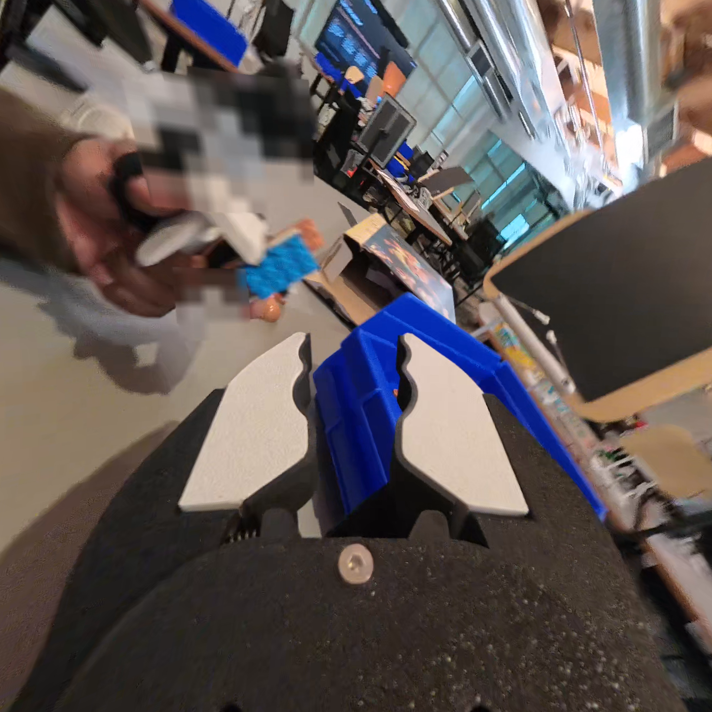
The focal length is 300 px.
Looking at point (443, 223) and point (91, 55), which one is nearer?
point (91, 55)

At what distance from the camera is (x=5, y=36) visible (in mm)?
367

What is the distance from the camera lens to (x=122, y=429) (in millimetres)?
198

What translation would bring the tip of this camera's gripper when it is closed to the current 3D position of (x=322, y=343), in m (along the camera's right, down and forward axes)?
(-0.045, -0.009, 0.254)

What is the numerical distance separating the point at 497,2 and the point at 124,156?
6.304m

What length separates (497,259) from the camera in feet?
13.148

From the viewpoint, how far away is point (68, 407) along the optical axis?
0.611 feet

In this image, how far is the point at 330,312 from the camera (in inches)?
17.97

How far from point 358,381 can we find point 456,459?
0.181 m

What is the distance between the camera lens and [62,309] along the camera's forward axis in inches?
8.55

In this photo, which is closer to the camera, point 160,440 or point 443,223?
point 160,440

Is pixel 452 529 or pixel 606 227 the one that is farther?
pixel 606 227

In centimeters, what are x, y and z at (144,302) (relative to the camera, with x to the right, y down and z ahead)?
(-13.7, -3.5, 19.4)

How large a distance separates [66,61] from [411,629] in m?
0.693

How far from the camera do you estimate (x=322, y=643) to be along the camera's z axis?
4.1 centimetres

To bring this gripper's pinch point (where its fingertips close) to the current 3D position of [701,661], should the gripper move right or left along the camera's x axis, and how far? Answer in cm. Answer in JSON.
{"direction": "right", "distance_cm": 125.5}

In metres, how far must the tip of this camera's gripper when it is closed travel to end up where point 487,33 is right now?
7.134

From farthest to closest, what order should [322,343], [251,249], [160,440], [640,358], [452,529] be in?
[640,358]
[322,343]
[160,440]
[251,249]
[452,529]

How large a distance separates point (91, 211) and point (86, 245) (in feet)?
0.071

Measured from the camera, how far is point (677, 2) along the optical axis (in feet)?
8.406

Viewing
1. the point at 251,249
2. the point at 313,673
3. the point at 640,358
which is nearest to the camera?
the point at 313,673

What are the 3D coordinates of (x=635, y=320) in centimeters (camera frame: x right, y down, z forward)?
(43.4, -5.4, 46.4)

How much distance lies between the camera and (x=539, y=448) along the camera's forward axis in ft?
0.250

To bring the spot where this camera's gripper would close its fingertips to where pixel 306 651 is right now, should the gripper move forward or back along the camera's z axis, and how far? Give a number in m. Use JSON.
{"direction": "back", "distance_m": 0.104}

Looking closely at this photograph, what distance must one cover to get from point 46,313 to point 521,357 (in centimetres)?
186.1

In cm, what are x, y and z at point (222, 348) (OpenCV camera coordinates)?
(-12.9, -0.8, 28.8)

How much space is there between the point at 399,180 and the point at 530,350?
2776 mm
